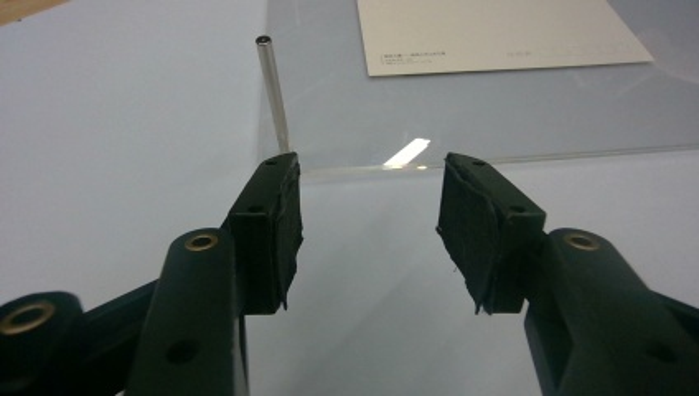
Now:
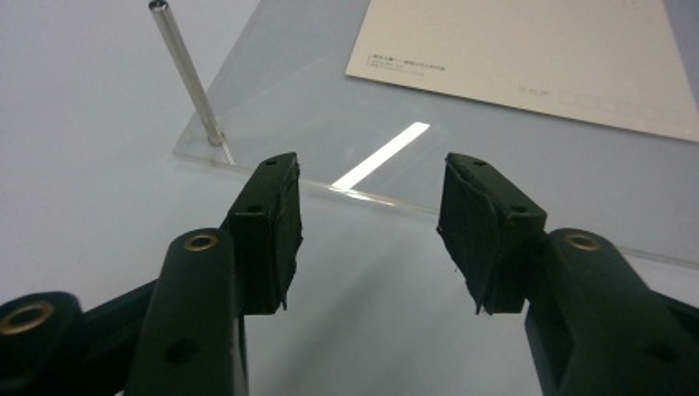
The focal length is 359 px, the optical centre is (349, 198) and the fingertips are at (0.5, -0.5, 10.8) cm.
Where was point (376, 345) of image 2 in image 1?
[378, 350]
